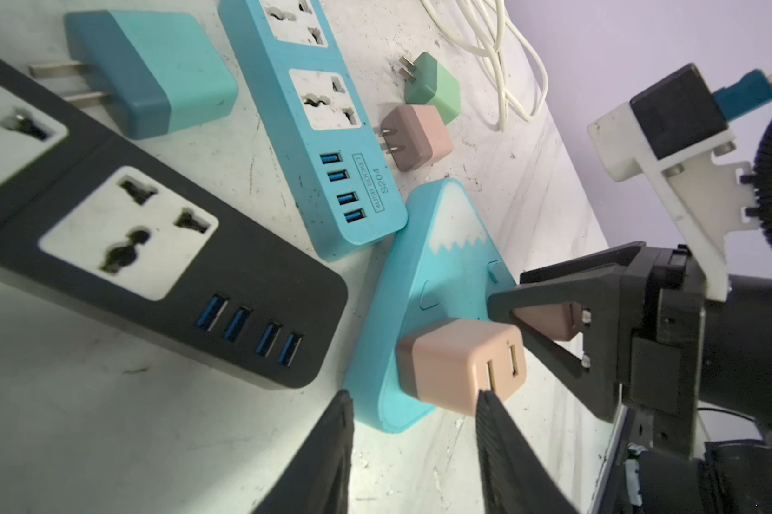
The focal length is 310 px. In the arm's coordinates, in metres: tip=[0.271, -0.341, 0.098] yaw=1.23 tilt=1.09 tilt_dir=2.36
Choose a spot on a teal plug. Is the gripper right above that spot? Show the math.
Teal plug: pixel (149, 64)
Spot straight below the gripper: (308, 409)
Offset right in the image ≈ -0.097 m
Offset up in the image ≈ 0.116 m
Image right, in the arm's axes = (cos(yaw), sin(yaw)) = (cos(1.23), sin(1.23)) = (0.334, 0.942)
Image up, in the arm's axes = (-sin(yaw), cos(yaw)) = (-0.942, 0.334)
Move = offset right · image right + offset up · image up = -0.097 · (0.334, 0.942) + 0.116 · (-0.942, 0.334) = (-0.142, -0.053) m
Target = tip + move = (0.271, -0.341) + (-0.142, -0.053) = (0.129, -0.394) m
Distance to move = √((-0.142)² + (-0.053)²) = 0.152 m
Lined up (within 0.02 m)? 0.152 ≥ 0.02, so no
